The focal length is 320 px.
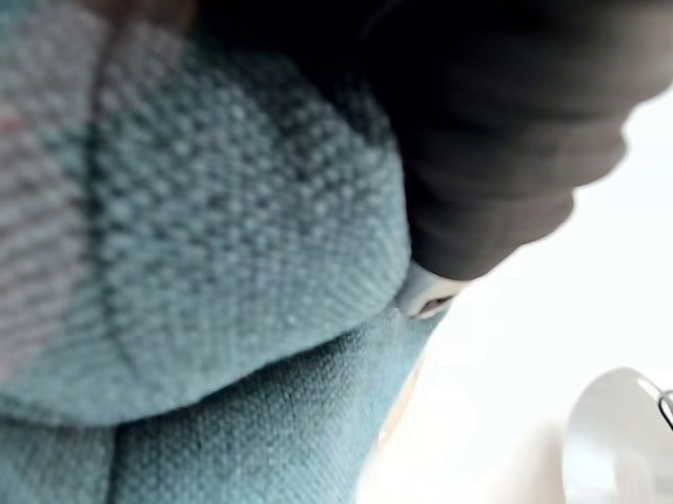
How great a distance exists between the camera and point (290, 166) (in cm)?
5.4

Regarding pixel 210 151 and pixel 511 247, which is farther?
pixel 511 247

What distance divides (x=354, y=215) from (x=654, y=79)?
0.172ft

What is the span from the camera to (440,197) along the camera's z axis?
67 mm

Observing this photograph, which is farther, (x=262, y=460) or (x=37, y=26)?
(x=262, y=460)

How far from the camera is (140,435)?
6.2 cm

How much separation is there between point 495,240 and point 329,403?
53 mm

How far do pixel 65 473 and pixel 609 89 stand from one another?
0.354ft

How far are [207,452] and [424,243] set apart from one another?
6.4cm

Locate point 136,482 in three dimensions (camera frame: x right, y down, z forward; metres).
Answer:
(-0.040, 0.043, 0.061)

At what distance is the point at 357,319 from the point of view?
7.3 centimetres

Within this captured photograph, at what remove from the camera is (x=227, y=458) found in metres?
0.07

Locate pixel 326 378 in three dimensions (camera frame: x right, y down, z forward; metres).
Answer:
(-0.005, 0.028, 0.075)

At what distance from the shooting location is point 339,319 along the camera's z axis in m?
0.07

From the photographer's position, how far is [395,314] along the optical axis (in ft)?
0.29

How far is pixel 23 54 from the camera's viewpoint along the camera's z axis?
38 millimetres

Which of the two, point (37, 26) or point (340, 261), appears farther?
point (340, 261)

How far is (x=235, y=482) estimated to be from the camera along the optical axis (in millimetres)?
67

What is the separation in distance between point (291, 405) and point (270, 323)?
0.077ft

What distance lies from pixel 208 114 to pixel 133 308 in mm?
32

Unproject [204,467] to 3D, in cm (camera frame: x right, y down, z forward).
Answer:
(-2.9, 4.3, 6.5)
